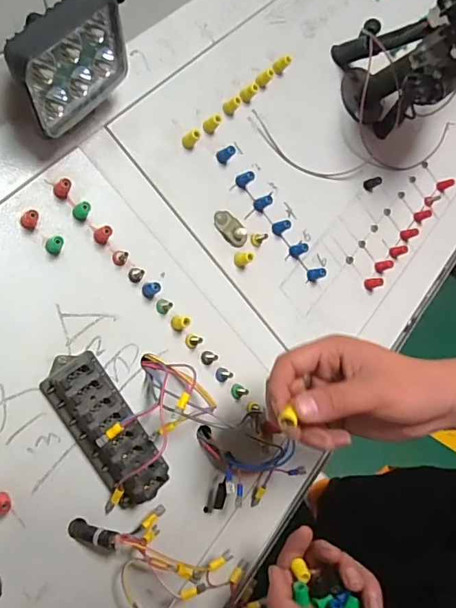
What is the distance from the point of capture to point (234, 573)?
0.461 meters

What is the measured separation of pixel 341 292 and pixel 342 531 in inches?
10.83

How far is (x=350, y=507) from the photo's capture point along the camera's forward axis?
546 mm

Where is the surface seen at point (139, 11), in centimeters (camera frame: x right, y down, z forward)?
(-8.9, -29.1, 46.8)

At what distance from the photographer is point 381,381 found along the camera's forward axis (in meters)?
0.343

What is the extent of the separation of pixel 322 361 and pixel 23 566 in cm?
29.1

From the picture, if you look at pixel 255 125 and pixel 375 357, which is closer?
pixel 375 357

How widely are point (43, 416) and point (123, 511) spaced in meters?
0.113

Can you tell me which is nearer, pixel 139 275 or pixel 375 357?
pixel 375 357

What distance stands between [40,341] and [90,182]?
152mm

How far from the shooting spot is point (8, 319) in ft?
1.246

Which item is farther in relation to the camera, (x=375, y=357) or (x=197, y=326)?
(x=197, y=326)

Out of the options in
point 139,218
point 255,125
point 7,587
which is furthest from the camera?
point 255,125

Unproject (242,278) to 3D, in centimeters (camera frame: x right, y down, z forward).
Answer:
(1.3, -2.6, 50.7)

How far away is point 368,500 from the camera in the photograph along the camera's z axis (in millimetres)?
547

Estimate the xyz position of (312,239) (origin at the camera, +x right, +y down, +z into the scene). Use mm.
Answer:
(97, -76, 572)

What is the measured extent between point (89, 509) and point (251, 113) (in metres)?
0.441

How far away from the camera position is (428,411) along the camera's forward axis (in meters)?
0.354

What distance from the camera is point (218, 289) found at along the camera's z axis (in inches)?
19.26

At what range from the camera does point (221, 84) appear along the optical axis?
20.60 inches

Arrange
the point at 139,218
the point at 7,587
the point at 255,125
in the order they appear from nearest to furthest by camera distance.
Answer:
the point at 7,587
the point at 139,218
the point at 255,125

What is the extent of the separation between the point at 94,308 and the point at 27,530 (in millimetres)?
193

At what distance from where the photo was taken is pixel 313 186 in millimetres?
587
